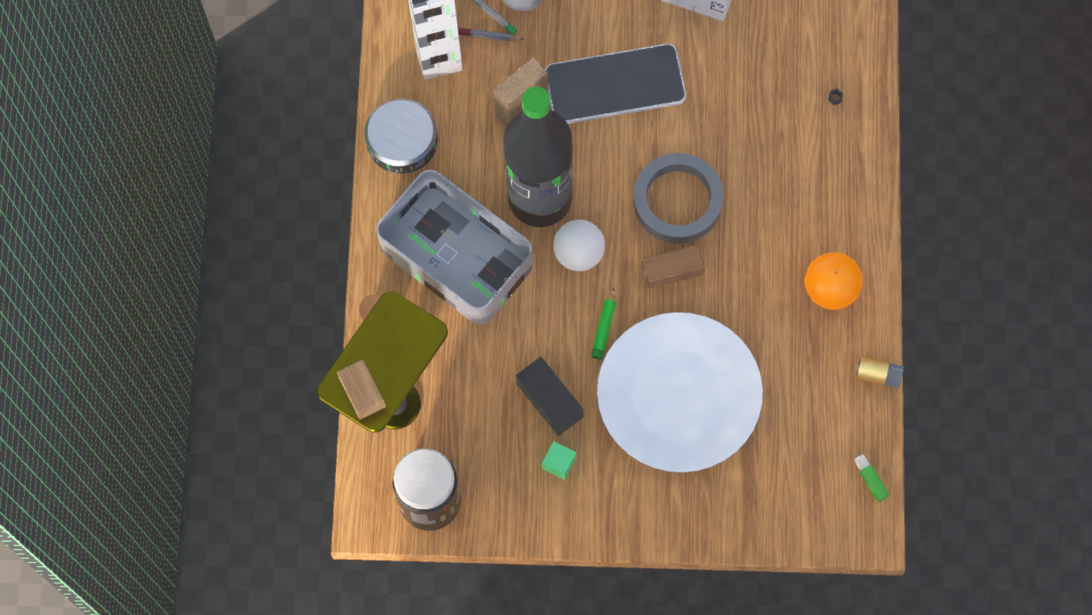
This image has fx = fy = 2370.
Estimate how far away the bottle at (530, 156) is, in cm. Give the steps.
Physical size ≈ 7.4 cm
Edges: (504, 156), (572, 156)
Apparent size = 572 - 504 = 68 px
Depth = focal length · physical size / apparent size = 2370 · 7.4 / 68 = 257.9 cm
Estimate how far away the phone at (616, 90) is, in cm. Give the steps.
Physical size ≈ 7.6 cm
Edges: (610, 54), (620, 114)
Apparent size = √((620 - 610)² + (114 - 54)²) = 61 px
Depth = focal length · physical size / apparent size = 2370 · 7.6 / 61 = 295.3 cm
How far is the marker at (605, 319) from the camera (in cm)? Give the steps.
Physical size ≈ 8.6 cm
Edges: (596, 358), (613, 288)
Apparent size = √((613 - 596)² + (358 - 288)²) = 72 px
Depth = focal length · physical size / apparent size = 2370 · 8.6 / 72 = 283.1 cm
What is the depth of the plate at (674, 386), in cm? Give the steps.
Physical size ≈ 18.6 cm
Edges: (622, 334), (737, 449)
Apparent size = √((737 - 622)² + (449 - 334)²) = 163 px
Depth = focal length · physical size / apparent size = 2370 · 18.6 / 163 = 270.4 cm
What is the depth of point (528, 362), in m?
2.737
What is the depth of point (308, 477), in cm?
365.1
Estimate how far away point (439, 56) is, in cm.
279.0
